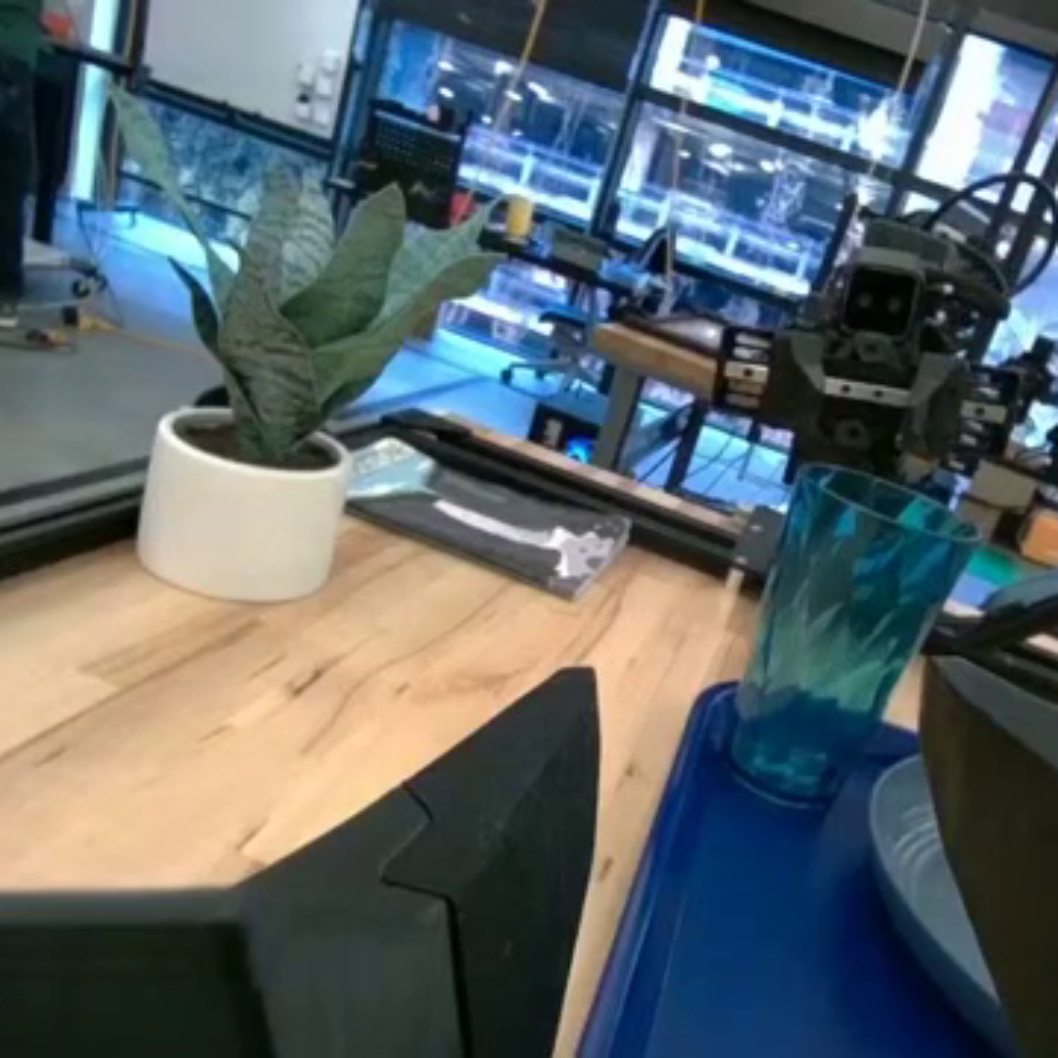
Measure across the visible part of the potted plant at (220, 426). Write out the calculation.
True size: about 22.0 cm
Opposite edges: (167, 581), (303, 184)
Apparent size = sqrt((303 - 167)^2 + (581 - 184)^2) = 420 px
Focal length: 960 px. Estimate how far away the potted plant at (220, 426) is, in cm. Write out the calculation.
Depth = focal length * true size / apparent size = 960 * 22.0 / 420 = 50.3 cm
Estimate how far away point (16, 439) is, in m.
2.736
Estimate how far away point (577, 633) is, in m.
0.591
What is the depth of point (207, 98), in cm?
449.3
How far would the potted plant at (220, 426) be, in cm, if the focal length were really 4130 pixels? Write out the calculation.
Depth = focal length * true size / apparent size = 4130 * 22.0 / 420 = 216.3 cm
